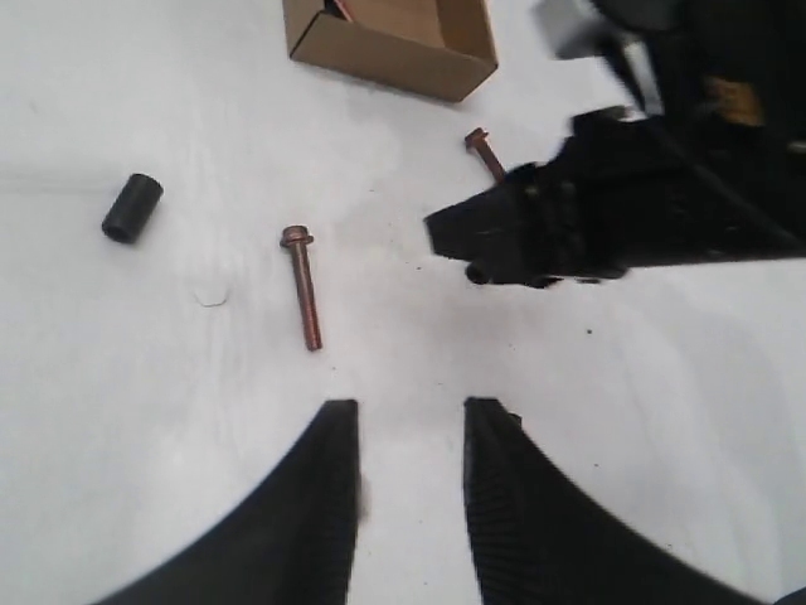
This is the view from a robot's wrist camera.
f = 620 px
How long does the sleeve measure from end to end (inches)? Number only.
1.5
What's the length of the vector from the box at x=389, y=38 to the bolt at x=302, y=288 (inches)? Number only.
7.4
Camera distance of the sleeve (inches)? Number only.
12.8
